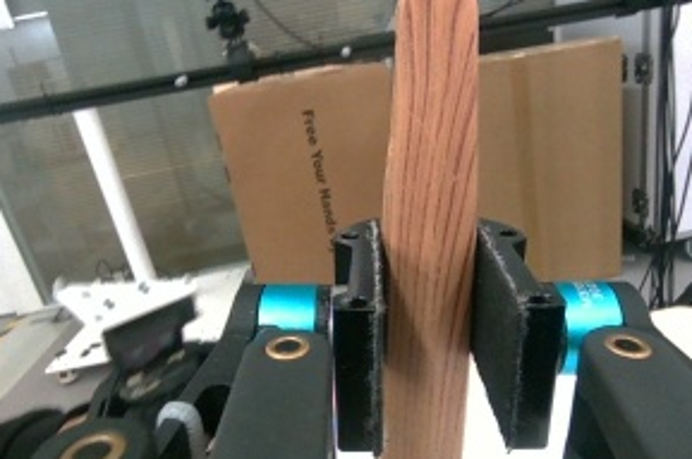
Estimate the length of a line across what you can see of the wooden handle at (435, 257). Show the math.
Real span ≈ 1.5 cm
Opposite edges: (388, 256), (472, 258)
Span in pixels = √((472 - 388)² + (258 - 256)²) = 84 px
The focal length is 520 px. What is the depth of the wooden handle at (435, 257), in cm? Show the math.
Distance from the camera = focal length × real span / span in pixels = 520 × 1.5 / 84 = 9.3 cm
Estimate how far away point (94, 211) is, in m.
2.567
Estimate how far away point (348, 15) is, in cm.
229.3
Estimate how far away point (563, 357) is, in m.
0.077
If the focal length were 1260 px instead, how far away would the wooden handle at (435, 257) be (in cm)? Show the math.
Distance from the camera = focal length × real span / span in pixels = 1260 × 1.5 / 84 = 22.5 cm
